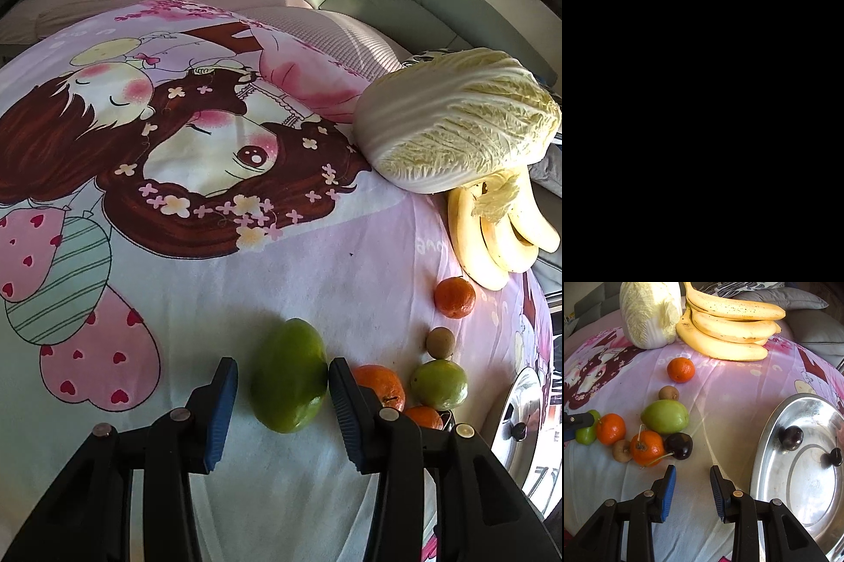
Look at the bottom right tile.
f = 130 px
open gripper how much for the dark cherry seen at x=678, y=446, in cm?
2.8cm.
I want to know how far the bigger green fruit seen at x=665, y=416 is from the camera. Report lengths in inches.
5.1in.
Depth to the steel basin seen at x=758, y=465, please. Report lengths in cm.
9.9cm.
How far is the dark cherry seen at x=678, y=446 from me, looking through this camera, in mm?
125mm.
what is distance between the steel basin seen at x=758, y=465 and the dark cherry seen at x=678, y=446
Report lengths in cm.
7.4cm.
